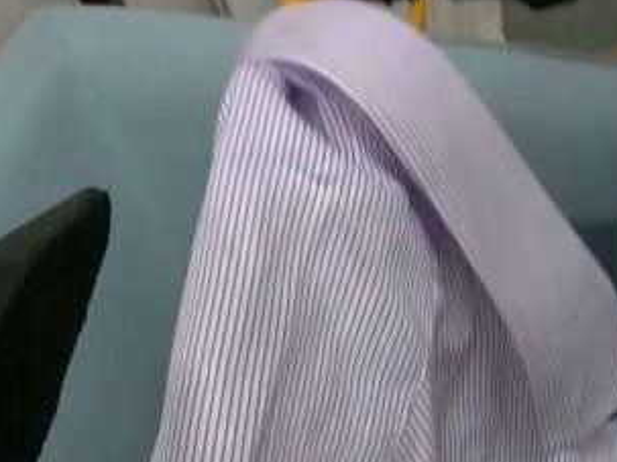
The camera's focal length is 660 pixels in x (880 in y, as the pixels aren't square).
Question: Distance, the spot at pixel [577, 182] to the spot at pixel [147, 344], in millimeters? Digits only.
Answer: 482

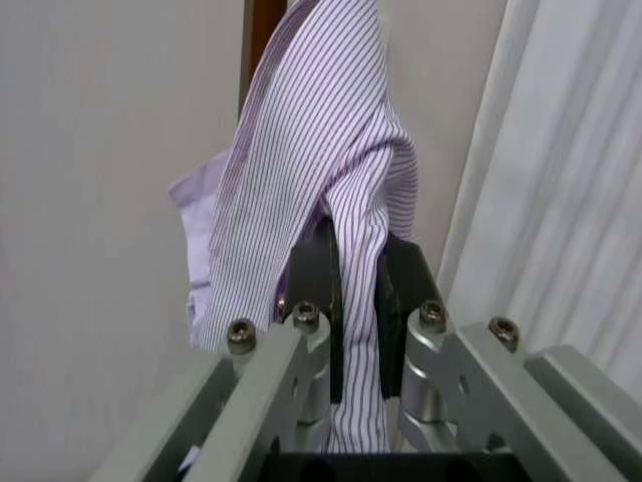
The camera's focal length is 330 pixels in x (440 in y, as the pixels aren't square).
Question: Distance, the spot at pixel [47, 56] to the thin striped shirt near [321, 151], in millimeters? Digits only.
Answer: 404

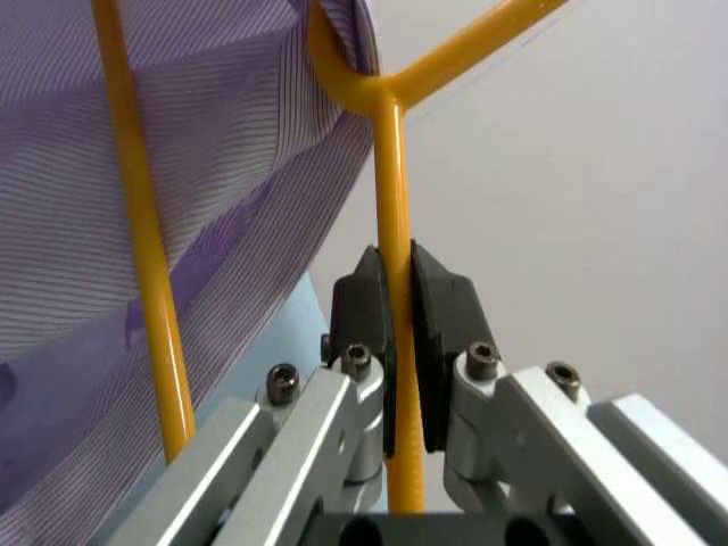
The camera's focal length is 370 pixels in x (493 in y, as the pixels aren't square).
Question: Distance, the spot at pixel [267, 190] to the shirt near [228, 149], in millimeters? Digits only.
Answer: 21

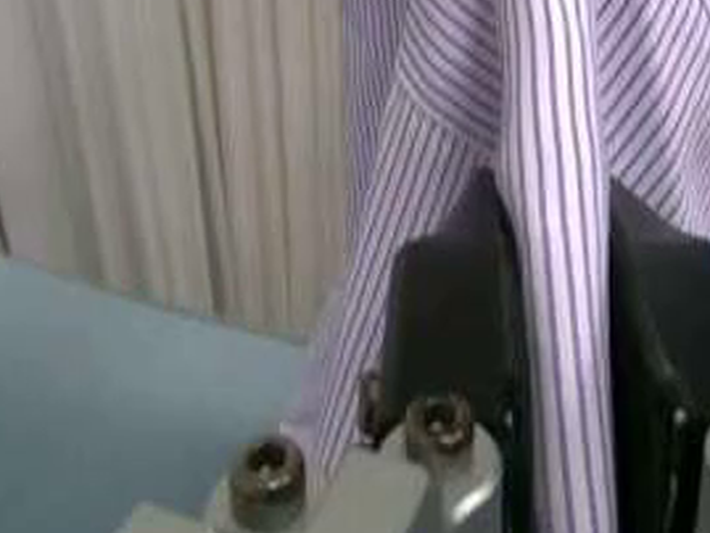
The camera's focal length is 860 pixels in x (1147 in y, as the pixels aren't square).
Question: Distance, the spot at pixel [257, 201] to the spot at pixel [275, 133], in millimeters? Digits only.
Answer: 90

